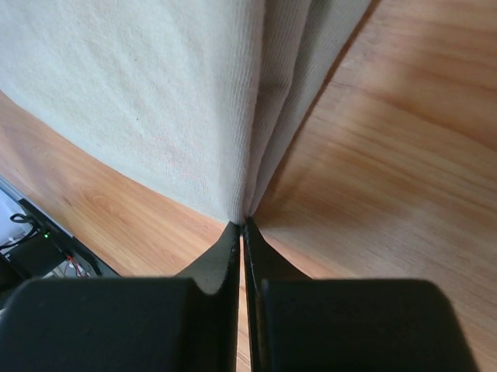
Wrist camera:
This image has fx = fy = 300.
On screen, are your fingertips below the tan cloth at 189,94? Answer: yes
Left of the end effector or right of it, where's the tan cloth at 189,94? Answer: left
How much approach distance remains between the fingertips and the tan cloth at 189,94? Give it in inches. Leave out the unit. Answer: 0.8
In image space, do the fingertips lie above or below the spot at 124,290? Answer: above
